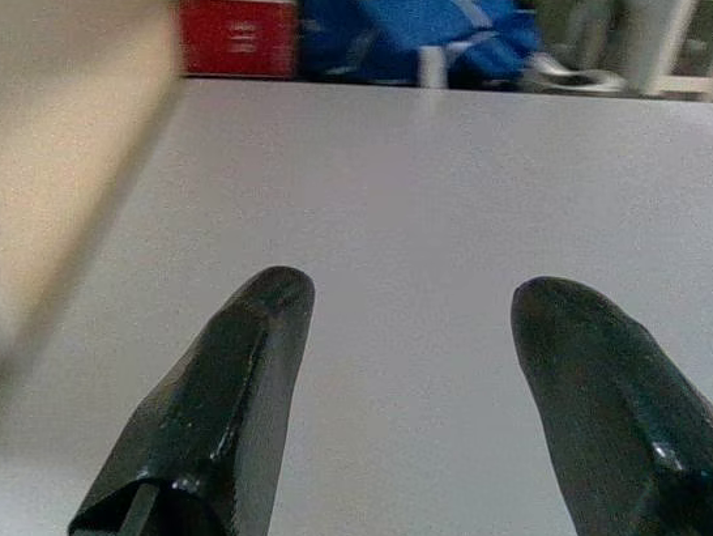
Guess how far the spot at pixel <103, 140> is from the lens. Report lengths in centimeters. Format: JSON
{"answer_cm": 40.7}
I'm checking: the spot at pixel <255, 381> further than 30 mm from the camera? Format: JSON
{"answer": true}
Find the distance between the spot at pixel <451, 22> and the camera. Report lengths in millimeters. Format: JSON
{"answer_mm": 775}
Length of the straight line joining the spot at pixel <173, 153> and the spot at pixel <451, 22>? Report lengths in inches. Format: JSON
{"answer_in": 19.4}
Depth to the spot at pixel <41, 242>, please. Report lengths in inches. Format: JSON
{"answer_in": 11.7}
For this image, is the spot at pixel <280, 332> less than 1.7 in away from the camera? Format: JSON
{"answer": false}
